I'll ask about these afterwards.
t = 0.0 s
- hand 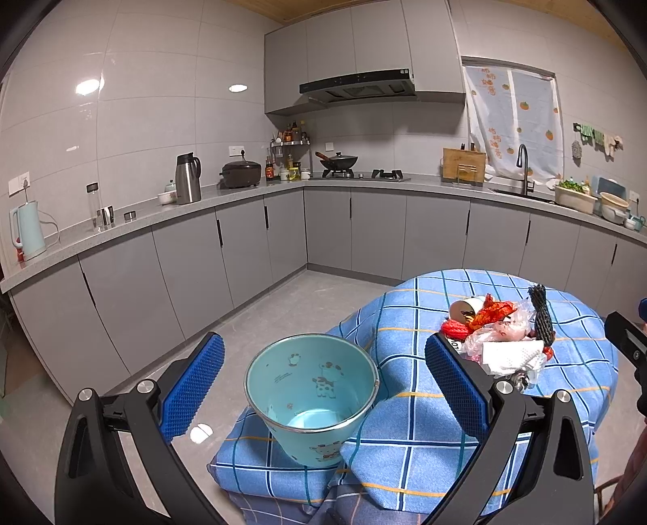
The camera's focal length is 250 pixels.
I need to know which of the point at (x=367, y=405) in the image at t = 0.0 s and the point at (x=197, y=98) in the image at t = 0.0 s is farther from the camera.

The point at (x=197, y=98) in the image at t = 0.0 s sits farther back.

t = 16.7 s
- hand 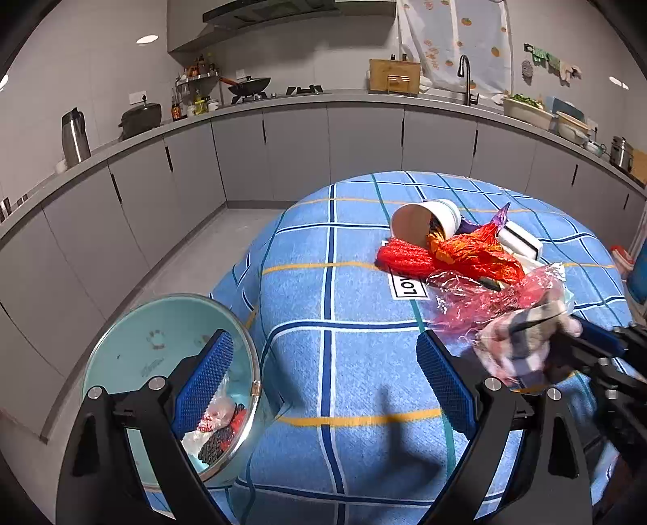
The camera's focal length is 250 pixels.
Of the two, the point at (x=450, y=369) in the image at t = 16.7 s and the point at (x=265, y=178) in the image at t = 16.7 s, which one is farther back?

The point at (x=265, y=178) in the image at t = 16.7 s is the farther one.

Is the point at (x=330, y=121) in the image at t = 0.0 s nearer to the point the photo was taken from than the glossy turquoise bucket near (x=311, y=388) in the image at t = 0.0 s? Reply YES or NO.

NO

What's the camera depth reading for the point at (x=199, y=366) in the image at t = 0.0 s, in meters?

I'd say 0.09 m.

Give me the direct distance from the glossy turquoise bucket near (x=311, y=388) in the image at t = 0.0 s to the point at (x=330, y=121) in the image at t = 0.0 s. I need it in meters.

Straight line: 2.30 m.

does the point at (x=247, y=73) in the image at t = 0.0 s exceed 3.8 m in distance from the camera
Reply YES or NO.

NO

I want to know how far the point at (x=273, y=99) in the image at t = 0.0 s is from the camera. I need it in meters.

1.91 m.

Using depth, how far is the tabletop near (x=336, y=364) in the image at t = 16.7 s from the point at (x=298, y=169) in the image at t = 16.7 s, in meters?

Close to 1.48 m.

